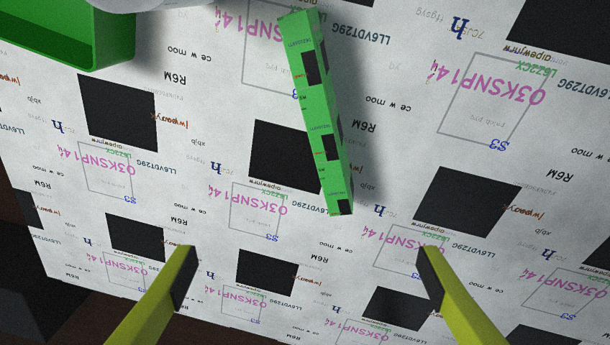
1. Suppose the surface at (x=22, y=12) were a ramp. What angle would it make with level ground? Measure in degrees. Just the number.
0
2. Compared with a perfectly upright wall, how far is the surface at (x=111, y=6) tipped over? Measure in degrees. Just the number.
29
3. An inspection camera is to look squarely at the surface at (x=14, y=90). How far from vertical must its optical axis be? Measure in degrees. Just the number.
0
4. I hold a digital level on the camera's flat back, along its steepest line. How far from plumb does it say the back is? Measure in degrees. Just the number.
58
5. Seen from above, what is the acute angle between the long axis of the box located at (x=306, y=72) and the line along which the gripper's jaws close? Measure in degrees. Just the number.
76
